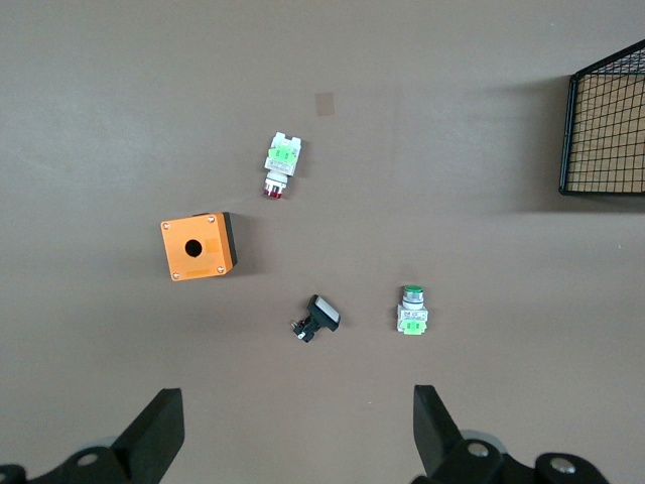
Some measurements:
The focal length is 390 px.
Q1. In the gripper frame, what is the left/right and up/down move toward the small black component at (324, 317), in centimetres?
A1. 0.7 centimetres right, 6.6 centimetres down

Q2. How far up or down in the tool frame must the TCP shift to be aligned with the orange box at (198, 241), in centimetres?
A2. 3.9 centimetres up

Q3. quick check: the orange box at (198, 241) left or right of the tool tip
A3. left

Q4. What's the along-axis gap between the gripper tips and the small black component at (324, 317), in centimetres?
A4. 36.3 centimetres

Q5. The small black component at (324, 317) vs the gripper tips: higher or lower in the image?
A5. higher

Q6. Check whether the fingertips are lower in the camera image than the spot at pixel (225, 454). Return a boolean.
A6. false

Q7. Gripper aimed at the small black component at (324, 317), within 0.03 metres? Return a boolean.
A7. false

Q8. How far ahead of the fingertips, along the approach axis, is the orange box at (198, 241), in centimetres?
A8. 33.5 centimetres

